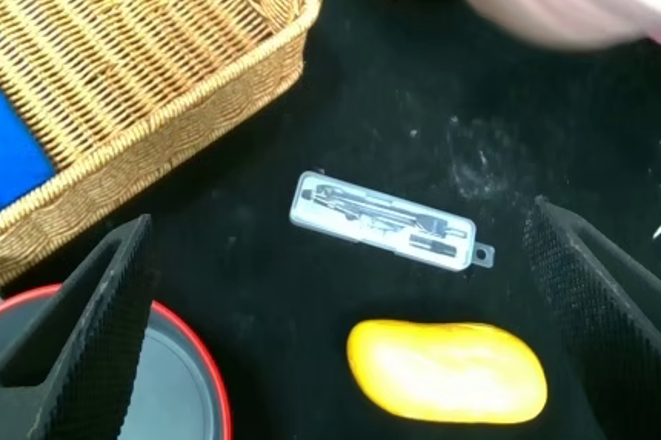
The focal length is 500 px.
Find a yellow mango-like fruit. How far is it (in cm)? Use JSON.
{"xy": [445, 373], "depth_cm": 27.7}
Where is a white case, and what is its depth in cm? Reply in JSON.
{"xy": [338, 210], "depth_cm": 33.2}
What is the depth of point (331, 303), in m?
0.32
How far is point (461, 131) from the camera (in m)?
0.38
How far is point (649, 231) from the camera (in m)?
0.37
